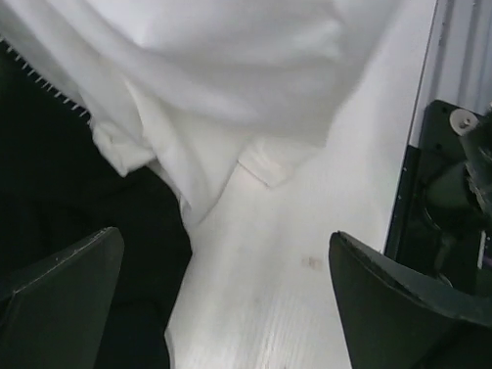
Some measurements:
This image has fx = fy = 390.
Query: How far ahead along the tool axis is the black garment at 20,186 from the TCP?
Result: 63 mm
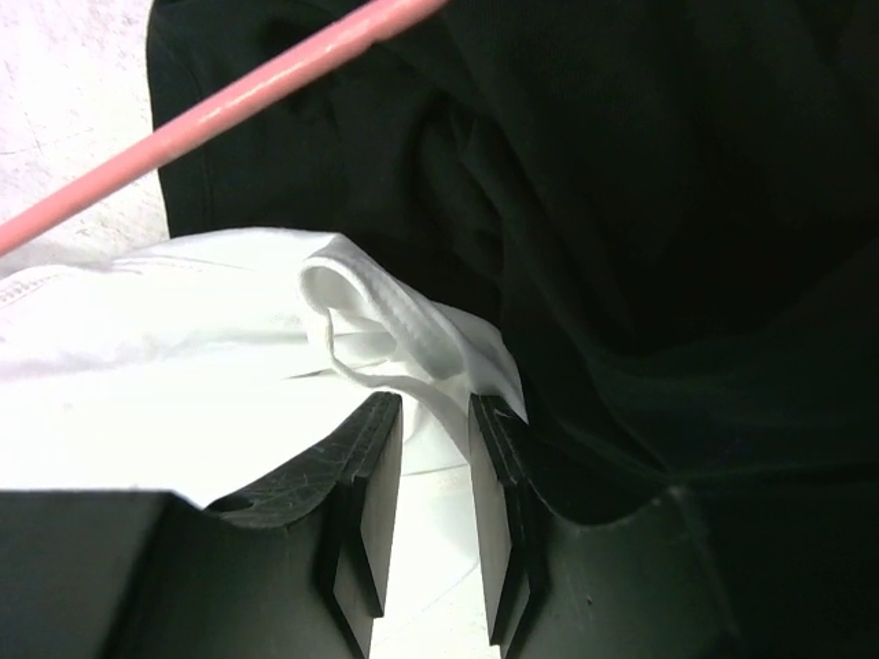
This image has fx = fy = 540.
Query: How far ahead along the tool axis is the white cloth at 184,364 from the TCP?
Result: 34 mm
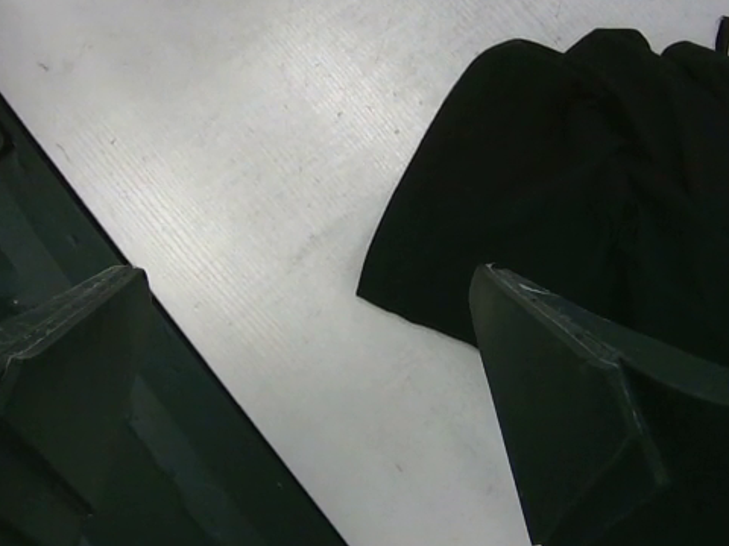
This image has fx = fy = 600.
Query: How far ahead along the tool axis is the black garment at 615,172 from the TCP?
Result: 156 mm
